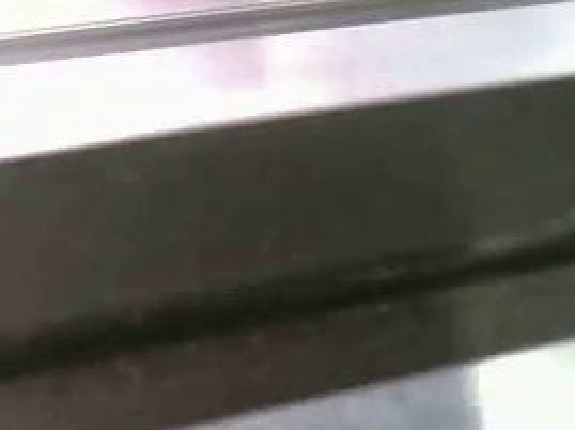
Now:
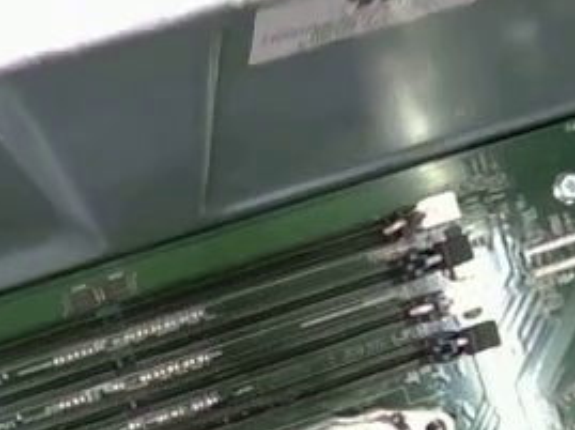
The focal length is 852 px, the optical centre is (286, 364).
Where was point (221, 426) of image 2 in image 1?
out of view
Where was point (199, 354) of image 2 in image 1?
out of view
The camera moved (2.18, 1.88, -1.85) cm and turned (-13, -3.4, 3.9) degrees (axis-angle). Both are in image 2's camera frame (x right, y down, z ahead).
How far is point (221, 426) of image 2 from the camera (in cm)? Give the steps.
Match in image 1: out of view, so can't triangulate
Depth by eye ≈ 20.0 cm
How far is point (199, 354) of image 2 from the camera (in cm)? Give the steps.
Match in image 1: out of view, so can't triangulate
Depth by eye ≈ 20.0 cm
